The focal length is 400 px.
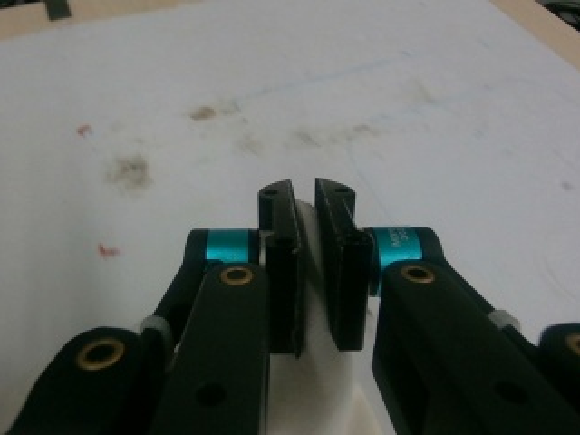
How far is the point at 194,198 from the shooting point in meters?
0.228

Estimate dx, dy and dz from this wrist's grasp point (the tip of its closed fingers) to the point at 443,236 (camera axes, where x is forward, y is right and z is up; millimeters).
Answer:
(111, 83, -4)

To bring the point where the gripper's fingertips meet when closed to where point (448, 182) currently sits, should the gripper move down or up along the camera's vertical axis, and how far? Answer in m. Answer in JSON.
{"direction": "up", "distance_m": 0.028}

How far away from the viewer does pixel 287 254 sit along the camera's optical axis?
3.06 inches

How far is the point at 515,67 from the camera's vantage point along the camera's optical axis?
0.313 meters

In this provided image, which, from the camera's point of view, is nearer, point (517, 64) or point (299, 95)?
point (299, 95)

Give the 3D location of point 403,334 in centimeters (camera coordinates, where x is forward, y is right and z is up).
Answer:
(6.5, 1.8, -1.9)

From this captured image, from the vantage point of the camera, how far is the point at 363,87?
0.291 metres

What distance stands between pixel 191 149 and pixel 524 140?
219 mm

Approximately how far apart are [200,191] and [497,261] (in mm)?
169

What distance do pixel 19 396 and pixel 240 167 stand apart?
0.160 meters

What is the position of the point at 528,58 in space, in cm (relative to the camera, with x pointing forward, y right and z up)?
(32.0, 18.7, 12.5)

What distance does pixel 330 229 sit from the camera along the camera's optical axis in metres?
0.088

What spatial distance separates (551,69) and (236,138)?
250 mm

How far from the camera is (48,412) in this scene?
4.4 centimetres

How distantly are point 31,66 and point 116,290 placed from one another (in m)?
0.211

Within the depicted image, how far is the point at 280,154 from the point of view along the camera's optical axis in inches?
9.83

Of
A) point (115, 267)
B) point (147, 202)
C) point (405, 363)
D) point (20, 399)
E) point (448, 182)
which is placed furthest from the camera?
point (448, 182)

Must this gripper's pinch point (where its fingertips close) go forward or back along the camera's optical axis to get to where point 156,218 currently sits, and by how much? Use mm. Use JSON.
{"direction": "forward", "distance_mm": 106}

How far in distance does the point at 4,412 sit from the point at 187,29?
0.292 m

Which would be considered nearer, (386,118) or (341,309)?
(341,309)

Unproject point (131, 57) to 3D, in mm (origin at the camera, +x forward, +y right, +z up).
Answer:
(298, -124, 125)

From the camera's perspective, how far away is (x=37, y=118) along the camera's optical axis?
257 millimetres

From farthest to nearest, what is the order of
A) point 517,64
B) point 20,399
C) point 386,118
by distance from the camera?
point 517,64, point 386,118, point 20,399

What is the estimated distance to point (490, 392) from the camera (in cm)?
4.8

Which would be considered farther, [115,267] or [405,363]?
[115,267]

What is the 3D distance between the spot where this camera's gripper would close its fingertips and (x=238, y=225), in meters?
0.110
